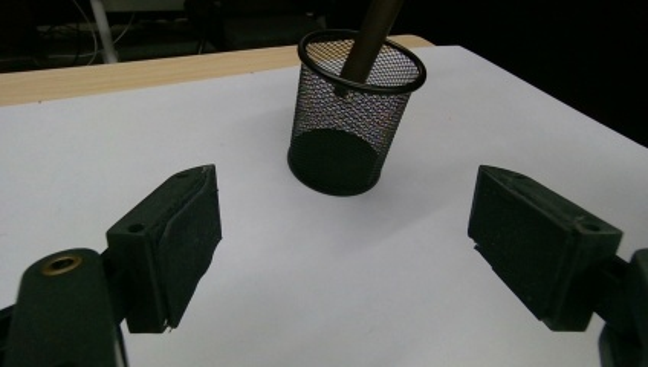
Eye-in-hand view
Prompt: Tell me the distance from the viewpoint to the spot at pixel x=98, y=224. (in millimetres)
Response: 213 mm

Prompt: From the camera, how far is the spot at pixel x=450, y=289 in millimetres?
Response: 224 mm

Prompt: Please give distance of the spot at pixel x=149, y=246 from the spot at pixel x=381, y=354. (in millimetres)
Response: 160 mm

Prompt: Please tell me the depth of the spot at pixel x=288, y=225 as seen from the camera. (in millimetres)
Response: 239 mm

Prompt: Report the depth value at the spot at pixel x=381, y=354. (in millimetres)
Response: 187 mm

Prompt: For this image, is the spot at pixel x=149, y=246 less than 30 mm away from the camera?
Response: no

